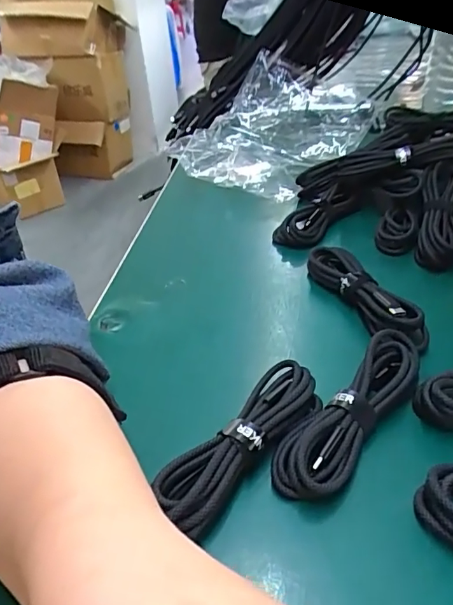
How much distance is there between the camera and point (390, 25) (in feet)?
4.29

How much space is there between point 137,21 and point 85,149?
65.1 centimetres

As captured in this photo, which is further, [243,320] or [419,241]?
[419,241]

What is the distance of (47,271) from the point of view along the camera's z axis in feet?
0.85

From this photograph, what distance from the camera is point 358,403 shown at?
0.824ft

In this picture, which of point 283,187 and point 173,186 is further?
point 173,186

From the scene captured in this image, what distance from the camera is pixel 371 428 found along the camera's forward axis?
253 millimetres

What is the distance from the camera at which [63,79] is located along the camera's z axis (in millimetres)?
2363

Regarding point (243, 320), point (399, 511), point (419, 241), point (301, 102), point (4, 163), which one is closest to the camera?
point (399, 511)

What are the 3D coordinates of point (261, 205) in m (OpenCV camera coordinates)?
(0.035, -0.096, 0.480)

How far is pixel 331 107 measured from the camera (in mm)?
692

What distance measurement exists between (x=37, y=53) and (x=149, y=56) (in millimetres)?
562

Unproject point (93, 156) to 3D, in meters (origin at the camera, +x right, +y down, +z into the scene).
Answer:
(-0.693, -0.756, 2.520)

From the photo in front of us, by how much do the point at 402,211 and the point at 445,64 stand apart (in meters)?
0.34

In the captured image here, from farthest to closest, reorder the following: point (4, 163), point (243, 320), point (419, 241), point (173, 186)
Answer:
point (4, 163) > point (173, 186) > point (419, 241) > point (243, 320)

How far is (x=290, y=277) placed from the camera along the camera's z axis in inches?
14.90

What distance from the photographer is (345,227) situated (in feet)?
1.45

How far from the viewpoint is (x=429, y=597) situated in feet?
0.65

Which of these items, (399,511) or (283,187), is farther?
(283,187)

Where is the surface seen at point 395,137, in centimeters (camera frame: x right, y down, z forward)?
(16.8, -16.4, 48.2)

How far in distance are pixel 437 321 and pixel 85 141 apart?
2394 mm

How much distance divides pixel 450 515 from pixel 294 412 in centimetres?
8.1

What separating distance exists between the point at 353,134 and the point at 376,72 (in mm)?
647
